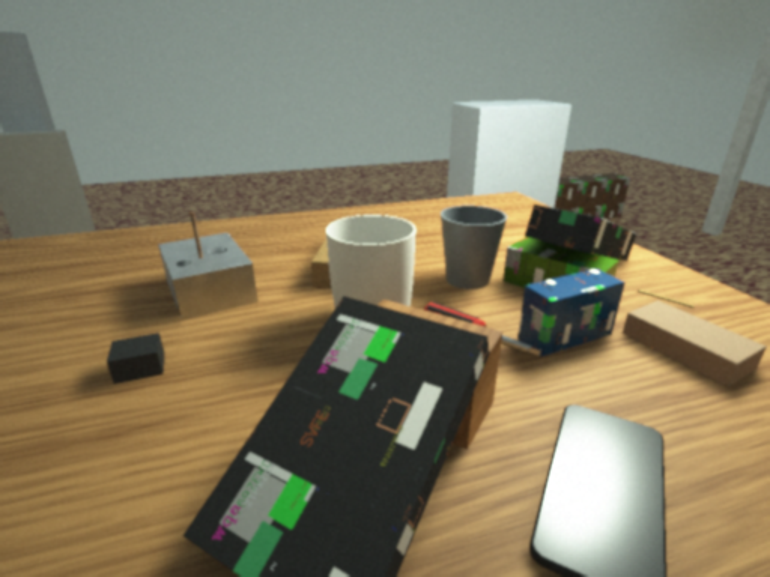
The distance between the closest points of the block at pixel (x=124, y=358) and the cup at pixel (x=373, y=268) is 7 in.
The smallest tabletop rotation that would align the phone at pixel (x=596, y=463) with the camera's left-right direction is 62°.
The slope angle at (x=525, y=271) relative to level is 90°.
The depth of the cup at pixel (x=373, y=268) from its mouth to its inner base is 4 in.
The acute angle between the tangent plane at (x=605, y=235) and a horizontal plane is 89°.
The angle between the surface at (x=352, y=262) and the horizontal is 89°.
